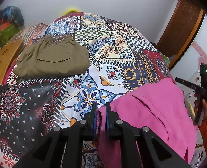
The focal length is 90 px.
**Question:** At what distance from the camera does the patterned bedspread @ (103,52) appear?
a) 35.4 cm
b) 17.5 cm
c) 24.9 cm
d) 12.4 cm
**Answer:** c)

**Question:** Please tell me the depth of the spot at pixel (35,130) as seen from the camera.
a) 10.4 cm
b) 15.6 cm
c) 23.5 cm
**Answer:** a)

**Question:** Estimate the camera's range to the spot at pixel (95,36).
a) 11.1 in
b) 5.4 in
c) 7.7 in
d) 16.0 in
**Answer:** d)

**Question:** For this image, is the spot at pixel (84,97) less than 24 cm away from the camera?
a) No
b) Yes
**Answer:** b)

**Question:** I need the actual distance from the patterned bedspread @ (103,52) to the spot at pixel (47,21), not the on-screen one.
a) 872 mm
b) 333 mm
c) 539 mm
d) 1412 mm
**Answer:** d)

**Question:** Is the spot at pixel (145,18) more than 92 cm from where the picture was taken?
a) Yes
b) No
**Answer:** a)

